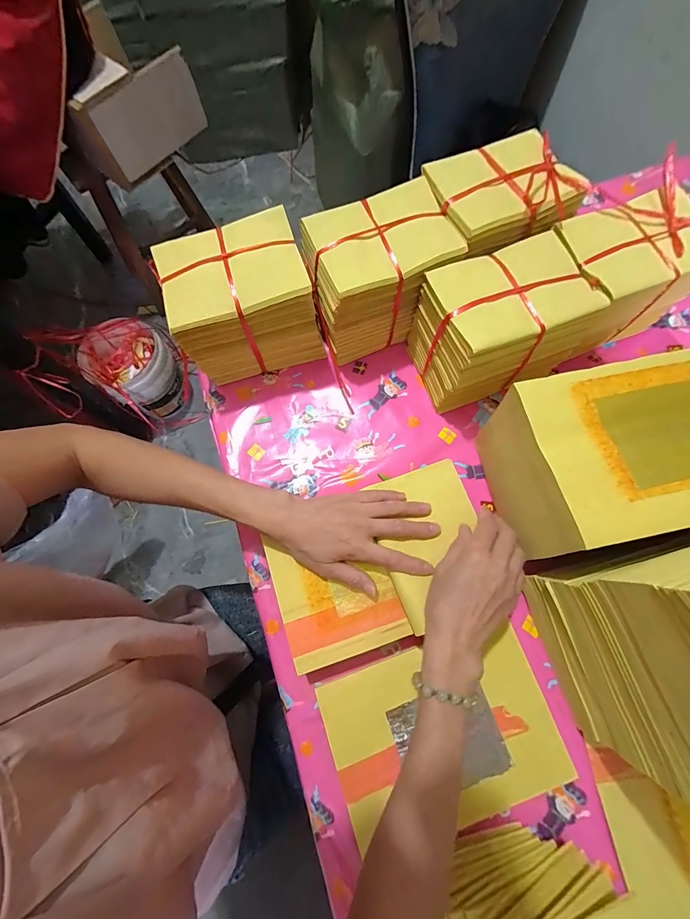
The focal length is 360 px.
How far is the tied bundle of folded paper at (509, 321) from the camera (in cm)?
45.2
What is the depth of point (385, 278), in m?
0.417
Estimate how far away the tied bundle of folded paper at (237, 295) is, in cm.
46.8
